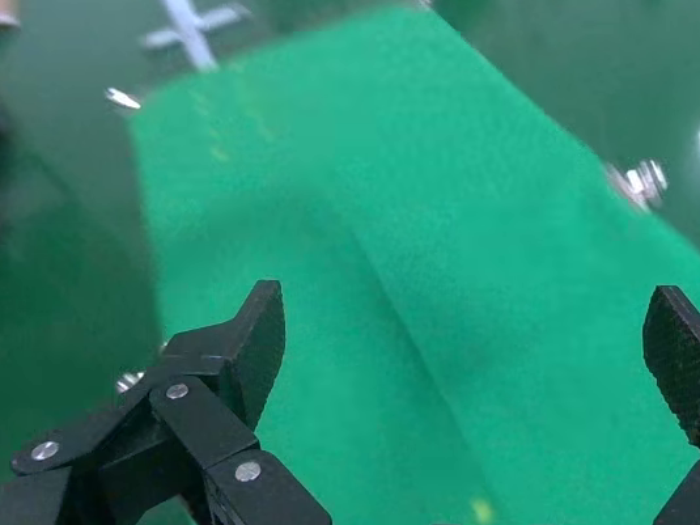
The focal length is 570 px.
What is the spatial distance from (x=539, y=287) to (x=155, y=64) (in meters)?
1.96

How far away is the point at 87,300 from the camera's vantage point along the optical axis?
5.084 ft

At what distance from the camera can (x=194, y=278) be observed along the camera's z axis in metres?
0.81

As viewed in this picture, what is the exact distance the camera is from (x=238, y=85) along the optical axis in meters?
1.08

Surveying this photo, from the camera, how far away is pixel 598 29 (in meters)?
1.43

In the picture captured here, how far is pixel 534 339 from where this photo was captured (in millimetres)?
576

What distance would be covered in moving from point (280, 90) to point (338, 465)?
2.249 ft

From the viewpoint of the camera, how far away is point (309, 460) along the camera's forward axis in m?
0.58

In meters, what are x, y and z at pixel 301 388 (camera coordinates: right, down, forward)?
(-0.051, 0.138, 0.641)

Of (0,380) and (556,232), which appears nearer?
(556,232)

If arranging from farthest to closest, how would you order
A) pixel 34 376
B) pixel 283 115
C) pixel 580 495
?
pixel 34 376 > pixel 283 115 > pixel 580 495

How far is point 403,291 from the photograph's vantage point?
676 millimetres

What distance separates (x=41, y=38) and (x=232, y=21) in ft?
3.30

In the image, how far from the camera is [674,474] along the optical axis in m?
0.45

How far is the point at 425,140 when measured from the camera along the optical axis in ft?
2.71

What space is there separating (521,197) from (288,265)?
31.4 centimetres

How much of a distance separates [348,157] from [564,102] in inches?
27.79

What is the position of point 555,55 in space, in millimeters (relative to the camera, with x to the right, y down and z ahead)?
(532, -537, 1420)

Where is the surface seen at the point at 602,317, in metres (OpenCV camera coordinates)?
(0.263, 0.058, 0.564)

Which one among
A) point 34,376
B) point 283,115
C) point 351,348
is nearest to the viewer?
point 351,348

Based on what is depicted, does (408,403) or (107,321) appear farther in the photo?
(107,321)

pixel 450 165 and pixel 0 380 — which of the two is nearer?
pixel 450 165

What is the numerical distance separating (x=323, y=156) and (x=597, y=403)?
542 millimetres
